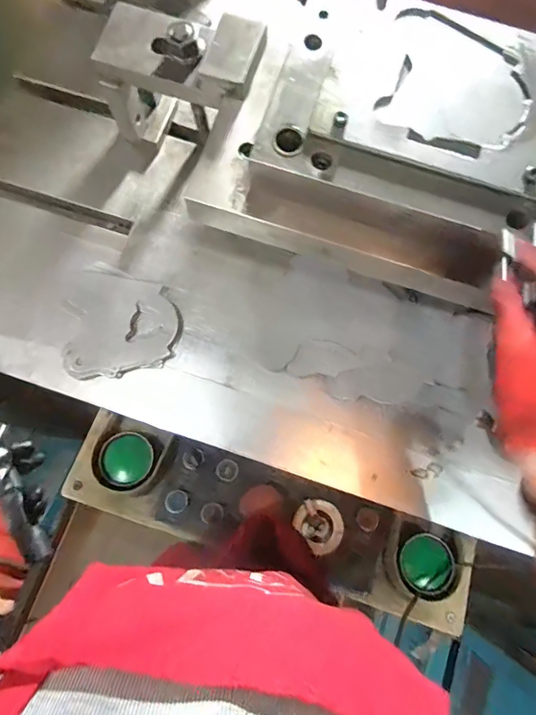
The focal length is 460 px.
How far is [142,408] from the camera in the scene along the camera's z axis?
0.578 meters

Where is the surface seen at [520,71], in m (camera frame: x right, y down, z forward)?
(0.244, -0.275, 0.446)

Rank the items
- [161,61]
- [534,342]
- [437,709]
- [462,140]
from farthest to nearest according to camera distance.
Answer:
[161,61], [462,140], [534,342], [437,709]

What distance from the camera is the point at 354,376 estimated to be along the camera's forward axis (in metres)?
0.555

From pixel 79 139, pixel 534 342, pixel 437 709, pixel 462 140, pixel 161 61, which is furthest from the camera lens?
pixel 79 139

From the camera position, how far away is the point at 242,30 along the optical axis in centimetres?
48.6

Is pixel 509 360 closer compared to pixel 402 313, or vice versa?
pixel 509 360

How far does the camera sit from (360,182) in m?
0.428

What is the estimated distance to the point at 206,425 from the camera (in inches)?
22.86

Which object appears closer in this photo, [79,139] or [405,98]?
[405,98]

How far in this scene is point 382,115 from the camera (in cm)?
43.4

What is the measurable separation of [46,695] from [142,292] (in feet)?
1.461

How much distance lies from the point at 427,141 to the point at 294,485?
437 mm

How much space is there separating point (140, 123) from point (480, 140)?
16.78 inches

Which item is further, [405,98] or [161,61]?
[161,61]

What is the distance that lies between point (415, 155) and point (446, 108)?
0.189 ft

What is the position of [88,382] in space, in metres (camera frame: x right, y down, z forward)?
(-0.223, 0.031, 0.574)

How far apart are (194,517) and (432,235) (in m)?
0.445

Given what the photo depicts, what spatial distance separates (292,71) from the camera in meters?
0.444

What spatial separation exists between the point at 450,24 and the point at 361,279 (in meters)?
0.265

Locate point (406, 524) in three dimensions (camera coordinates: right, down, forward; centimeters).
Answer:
(18.2, 21.9, 60.6)

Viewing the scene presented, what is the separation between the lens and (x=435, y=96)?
43.9 cm

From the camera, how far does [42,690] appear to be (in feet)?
0.736
